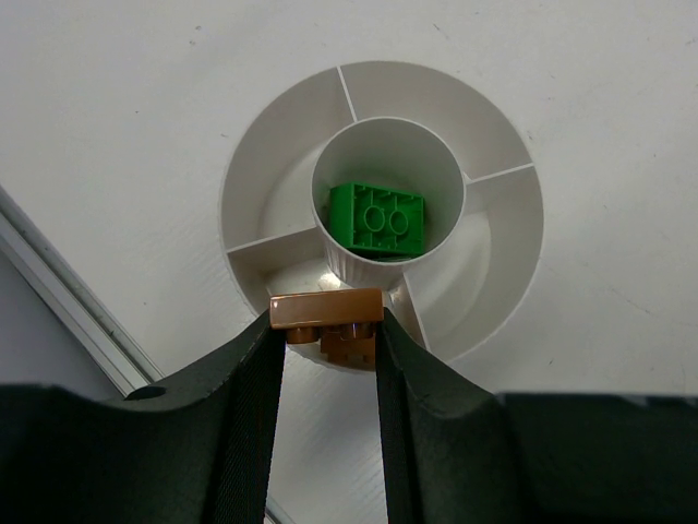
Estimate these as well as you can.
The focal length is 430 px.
depth from camera for the orange brick located at x=325, y=308

Looks like 12.0 cm.

